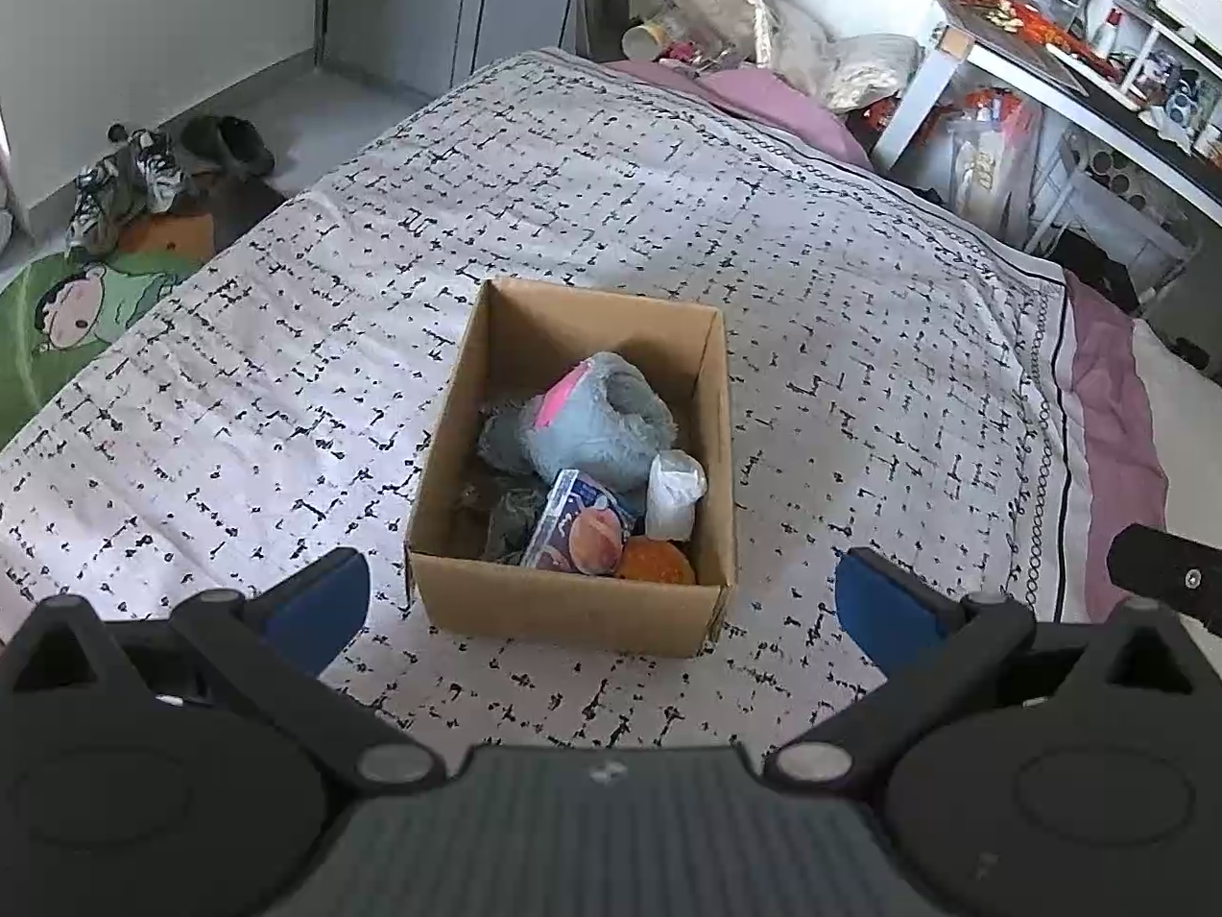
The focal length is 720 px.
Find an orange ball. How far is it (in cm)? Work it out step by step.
Location: (657, 562)
Edges: (622, 557), (691, 565)
Size in the image = sqrt((691 - 622)^2 + (565 - 557)^2) = 69 px
Real size: about 3.8 cm
Depth = focal length * real size / size in the image = 720 * 3.8 / 69 = 39.7 cm
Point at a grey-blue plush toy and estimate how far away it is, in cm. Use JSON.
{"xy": [604, 416], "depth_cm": 38.9}
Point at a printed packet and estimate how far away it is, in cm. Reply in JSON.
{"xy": [580, 531], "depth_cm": 35.9}
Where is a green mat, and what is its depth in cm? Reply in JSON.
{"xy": [66, 329], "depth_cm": 96.5}
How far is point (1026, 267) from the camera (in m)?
0.76
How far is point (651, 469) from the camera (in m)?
0.40
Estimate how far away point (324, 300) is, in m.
0.53
